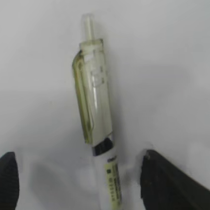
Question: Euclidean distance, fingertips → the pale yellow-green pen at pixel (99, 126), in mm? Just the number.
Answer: 22

